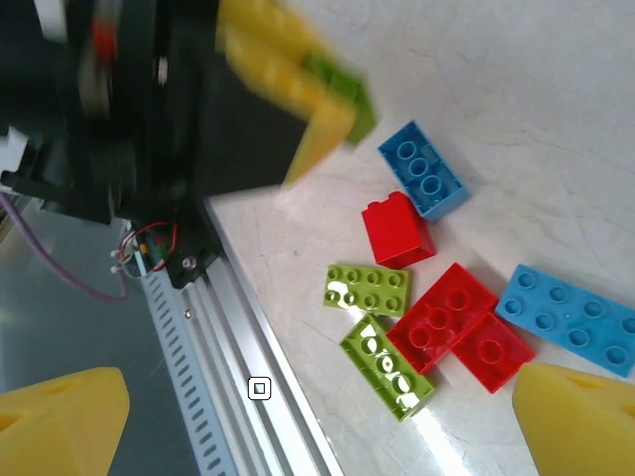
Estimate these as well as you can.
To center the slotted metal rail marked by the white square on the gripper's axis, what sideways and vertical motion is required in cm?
4.6 to the left and 17.9 down
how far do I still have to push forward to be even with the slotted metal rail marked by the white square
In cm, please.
16.5
